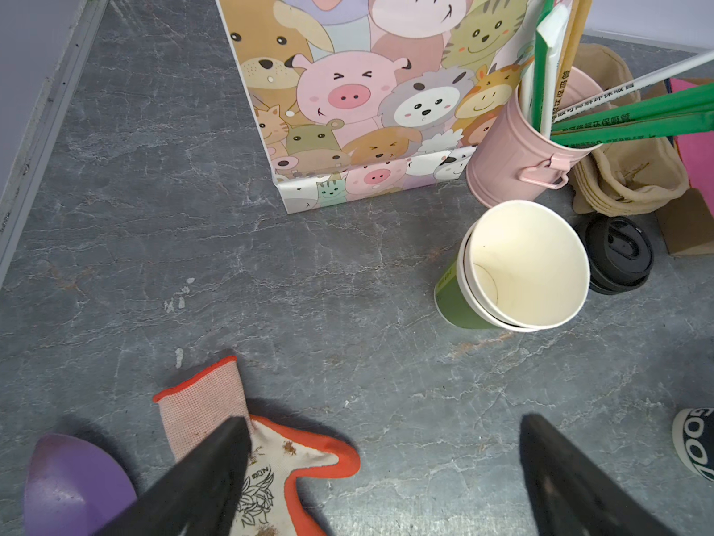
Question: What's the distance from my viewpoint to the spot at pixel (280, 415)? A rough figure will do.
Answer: 28 centimeters

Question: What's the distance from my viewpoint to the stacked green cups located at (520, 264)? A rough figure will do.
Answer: 26 centimeters

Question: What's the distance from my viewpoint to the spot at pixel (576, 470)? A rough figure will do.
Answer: 7 centimeters

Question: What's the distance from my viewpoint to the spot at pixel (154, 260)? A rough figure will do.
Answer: 32 centimeters

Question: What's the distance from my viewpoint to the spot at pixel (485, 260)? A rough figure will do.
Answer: 29 centimeters

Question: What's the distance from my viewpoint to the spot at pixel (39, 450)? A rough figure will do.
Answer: 25 centimeters

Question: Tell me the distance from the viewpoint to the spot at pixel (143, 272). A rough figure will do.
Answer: 31 centimeters

